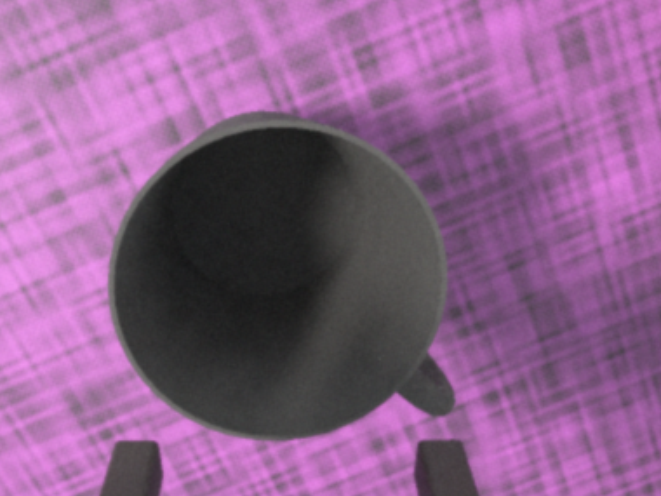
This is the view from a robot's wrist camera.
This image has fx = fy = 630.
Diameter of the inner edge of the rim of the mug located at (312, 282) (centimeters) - 8.6 cm
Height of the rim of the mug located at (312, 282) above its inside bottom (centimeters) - 9.9 cm
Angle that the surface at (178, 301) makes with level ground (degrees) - 87 deg
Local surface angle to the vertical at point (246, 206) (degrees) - 90 deg
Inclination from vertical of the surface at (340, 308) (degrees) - 3 deg
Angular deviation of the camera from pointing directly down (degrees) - 19 deg
